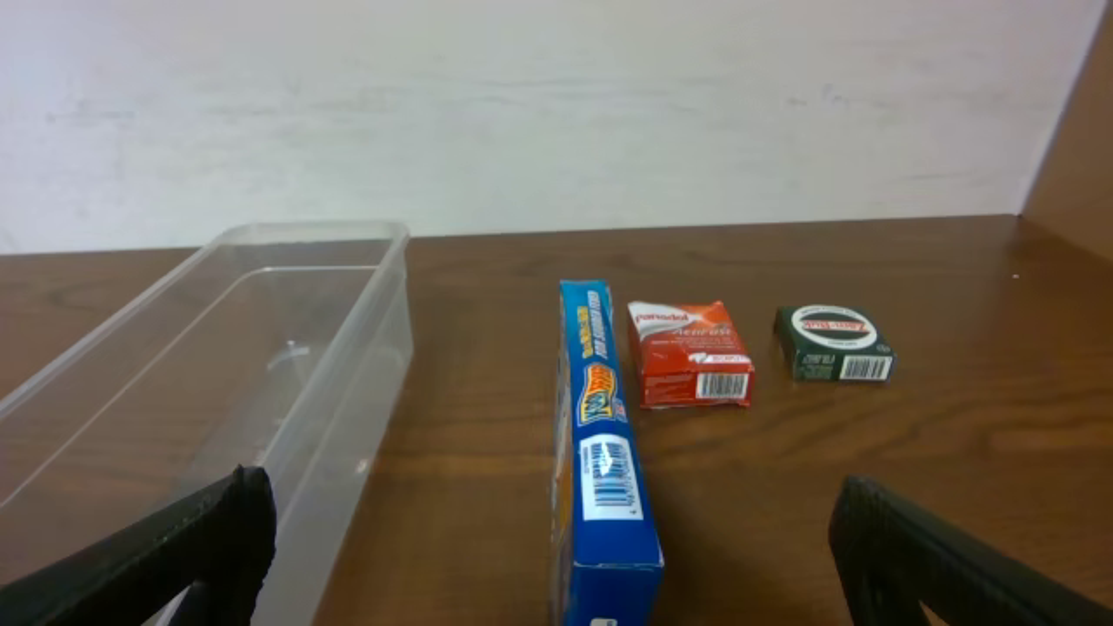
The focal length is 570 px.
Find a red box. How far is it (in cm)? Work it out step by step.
Pixel: (693, 364)
Endpoints: (634, 354), (746, 352)
Apparent span = sqrt((746 - 634)^2 + (354 - 352)^2) = 112 px
Actual span ≈ 7.0 cm
Depth = focal length * actual span / apparent span = 570 * 7.0 / 112 = 35.6 cm
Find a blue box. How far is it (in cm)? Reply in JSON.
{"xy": [609, 559], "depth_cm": 15.9}
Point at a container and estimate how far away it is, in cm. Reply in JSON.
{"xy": [240, 371], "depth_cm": 39.6}
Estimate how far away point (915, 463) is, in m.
0.320
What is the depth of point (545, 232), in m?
0.619
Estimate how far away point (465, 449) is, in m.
0.341
